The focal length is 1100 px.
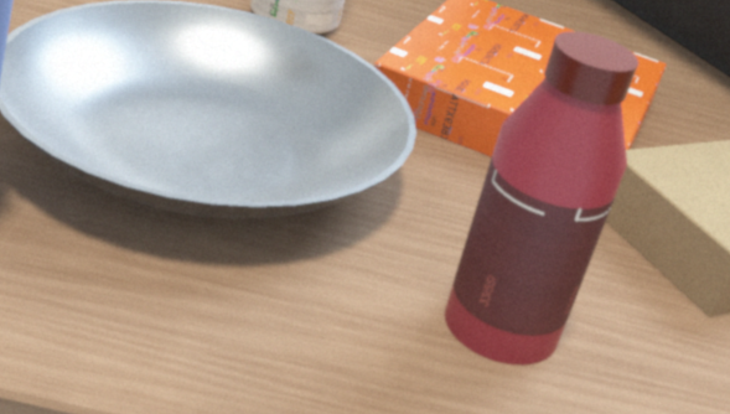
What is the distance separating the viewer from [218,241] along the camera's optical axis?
1.474 ft

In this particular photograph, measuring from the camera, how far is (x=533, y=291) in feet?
1.32

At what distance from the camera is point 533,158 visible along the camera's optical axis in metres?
0.38

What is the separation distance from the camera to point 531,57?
0.61m

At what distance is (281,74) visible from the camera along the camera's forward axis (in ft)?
1.82

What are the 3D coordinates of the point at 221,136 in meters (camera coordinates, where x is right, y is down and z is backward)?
(-0.066, -0.032, -0.512)

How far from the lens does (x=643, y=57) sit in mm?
647

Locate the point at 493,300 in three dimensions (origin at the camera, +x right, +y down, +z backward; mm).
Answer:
(48, 35, -408)

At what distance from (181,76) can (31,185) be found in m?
0.12

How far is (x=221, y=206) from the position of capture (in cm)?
41.5

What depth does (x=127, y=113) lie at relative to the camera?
0.51 m

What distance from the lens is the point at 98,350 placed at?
38.1cm

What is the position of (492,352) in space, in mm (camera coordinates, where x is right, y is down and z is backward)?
(49, 56, -418)

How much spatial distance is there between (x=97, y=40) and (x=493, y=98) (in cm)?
19.6
